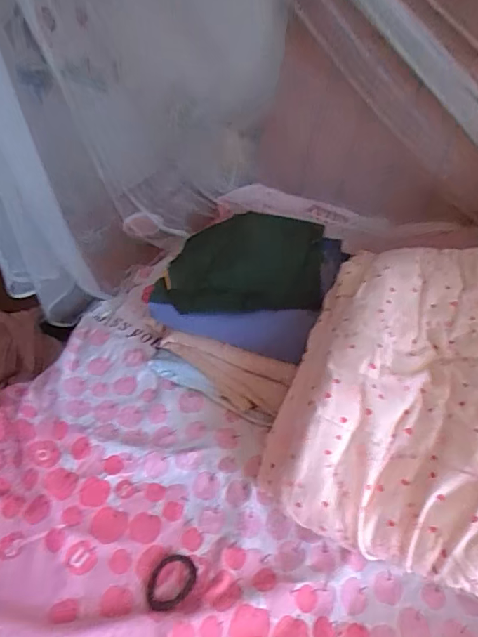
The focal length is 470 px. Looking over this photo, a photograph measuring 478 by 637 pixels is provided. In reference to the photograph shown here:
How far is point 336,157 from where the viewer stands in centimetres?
115.0

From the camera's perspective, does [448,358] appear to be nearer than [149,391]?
Yes

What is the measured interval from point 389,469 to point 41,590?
0.436 meters

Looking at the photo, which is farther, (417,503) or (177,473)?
(177,473)

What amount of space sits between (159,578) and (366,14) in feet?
2.637

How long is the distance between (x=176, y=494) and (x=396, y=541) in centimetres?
30.4

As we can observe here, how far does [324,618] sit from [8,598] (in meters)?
0.375

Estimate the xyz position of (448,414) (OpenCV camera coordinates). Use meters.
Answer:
(0.233, 0.107, 0.519)

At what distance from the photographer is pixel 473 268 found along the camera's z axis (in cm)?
64.3

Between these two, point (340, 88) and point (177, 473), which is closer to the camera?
point (177, 473)

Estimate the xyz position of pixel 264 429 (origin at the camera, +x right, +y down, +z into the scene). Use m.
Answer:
(0.039, 0.169, 0.714)

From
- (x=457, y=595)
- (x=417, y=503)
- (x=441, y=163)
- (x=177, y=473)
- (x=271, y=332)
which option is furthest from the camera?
(x=441, y=163)

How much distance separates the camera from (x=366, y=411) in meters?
0.531

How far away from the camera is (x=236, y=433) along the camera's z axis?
0.713 m

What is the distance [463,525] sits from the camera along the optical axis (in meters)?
0.443

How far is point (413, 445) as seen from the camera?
0.510 meters

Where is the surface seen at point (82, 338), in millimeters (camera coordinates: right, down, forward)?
(-287, 36, 868)

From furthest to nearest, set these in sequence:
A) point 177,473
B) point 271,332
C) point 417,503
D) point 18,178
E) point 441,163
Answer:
point 441,163
point 18,178
point 271,332
point 177,473
point 417,503

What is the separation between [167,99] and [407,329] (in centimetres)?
86.6

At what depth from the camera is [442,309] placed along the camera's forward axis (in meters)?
0.621

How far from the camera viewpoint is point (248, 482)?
65.2cm

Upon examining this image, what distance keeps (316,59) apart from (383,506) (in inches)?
28.69

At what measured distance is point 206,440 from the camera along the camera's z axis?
0.703 m
